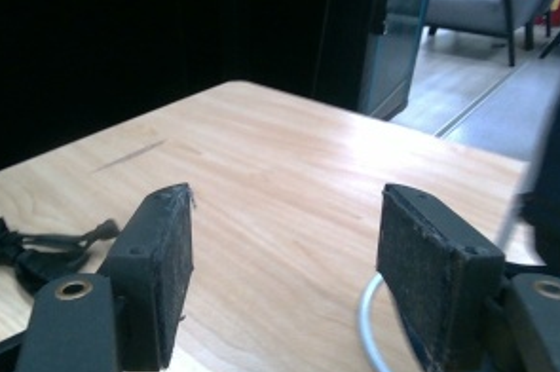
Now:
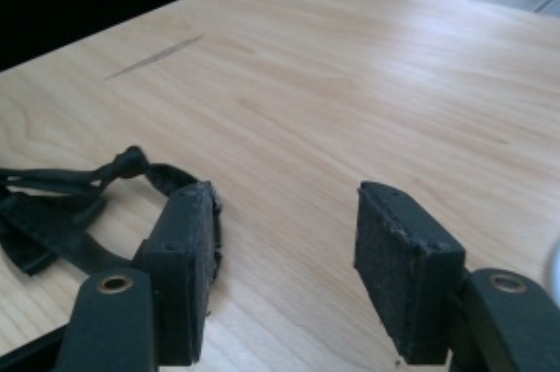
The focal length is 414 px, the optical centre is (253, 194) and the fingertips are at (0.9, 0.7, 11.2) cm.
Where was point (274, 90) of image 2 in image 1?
[211, 181]
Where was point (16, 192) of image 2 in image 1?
[29, 249]
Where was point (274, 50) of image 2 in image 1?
[215, 152]
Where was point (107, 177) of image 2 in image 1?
[91, 239]
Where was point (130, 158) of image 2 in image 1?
[106, 227]
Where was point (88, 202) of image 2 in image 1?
[77, 255]
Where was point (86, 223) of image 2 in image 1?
[76, 268]
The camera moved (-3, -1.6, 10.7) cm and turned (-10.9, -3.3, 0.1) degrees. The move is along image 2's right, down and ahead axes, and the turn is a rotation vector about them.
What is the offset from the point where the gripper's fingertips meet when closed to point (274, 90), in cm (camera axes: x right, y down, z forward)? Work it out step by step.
Match in image 1: (211, 181)
Lens distortion: small
Without the rotation = (211, 181) rotated by (10.9, 3.3, -0.1) degrees = (234, 101)
Disparity in x = 234 − 274 = -40 px
Pixels from centre = 234 − 253 = -19 px
Depth = (focal length × move right − pixels from centre × move ahead) ÷ disparity = (414 × (-3) − (-19) × 10.7) ÷ (-40) = (-1242 − (-203.3)) ÷ (-40) = -1038.7 ÷ (-40) = 26.0 cm
Right of the camera = (x − centre x) × depth ÷ focal length = (274 − 253) × 26.0 ÷ 414 = 1.3 cm
Down from the camera = (y − centre y) × depth ÷ focal length = (90 − 194) × 26.0 ÷ 414 = -6.5 cm
From the fingertips = (right, down, depth) − fingertips = (1.3, -6.5, 26.0) − (0.9, 0.7, 11.2) = (0.4, -7.2, 14.8) cm
If I closed now, would that point be between the fingertips? no
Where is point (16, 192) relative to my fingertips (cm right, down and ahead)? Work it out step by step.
Match in image 1: (29, 249)
Lens distortion: small
Without the rotation = (29, 249) rotated by (10.9, 3.3, -0.1) degrees = (60, 170)
Disparity in x = 60 − 16 = 44 px
Pixels from centre = 60 − 253 = -193 px
Depth = (focal length × move right − pixels from centre × move ahead) ÷ disparity = (414 × (-3) − (-193) × 10.7) ÷ 44 = (-1242 − (-2065.1)) ÷ 44 = 823.1 ÷ 44 = 18.7 cm
Right of the camera = (x − centre x) × depth ÷ focal length = (16 − 253) × 18.7 ÷ 414 = -10.7 cm
Down from the camera = (y − centre y) × depth ÷ focal length = (192 − 194) × 18.7 ÷ 414 = -0.1 cm
From the fingertips = (right, down, depth) − fingertips = (-10.7, -0.1, 18.7) − (0.9, 0.7, 11.2) = (-11.6, -0.8, 7.5) cm
If I closed now, would that point be between the fingertips? no
